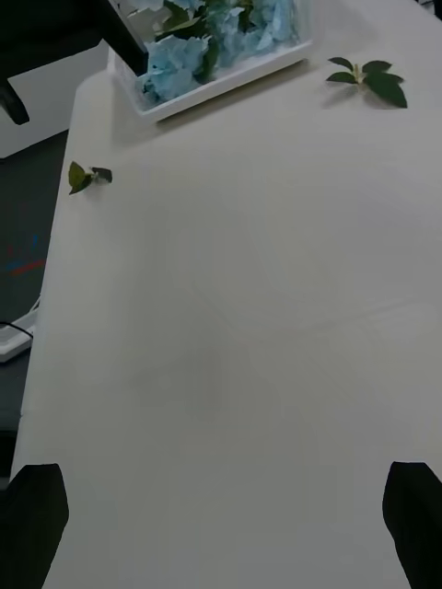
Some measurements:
Q: The point at <160, 289> from the blue flowers at pixel <198, 41>, distance? Report lengths in centimetres.
A: My estimate is 48.0cm.
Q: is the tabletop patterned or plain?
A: plain, nearly unmarked
Q: distance the point at <391, 456> and the point at <63, 300>
Report lengths in centimetres.
A: Close to 45.9cm.
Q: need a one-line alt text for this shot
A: A pale table with two loose leaf sprigs and a white tray of light blue artificial-looking flowers at the top.
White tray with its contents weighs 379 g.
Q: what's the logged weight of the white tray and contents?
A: 379 g
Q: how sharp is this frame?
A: a bit soft and blurry
Q: At what distance from the camera does the point at <244, 346> appear? Report lengths in centimetres.
A: The depth is 39.8cm.
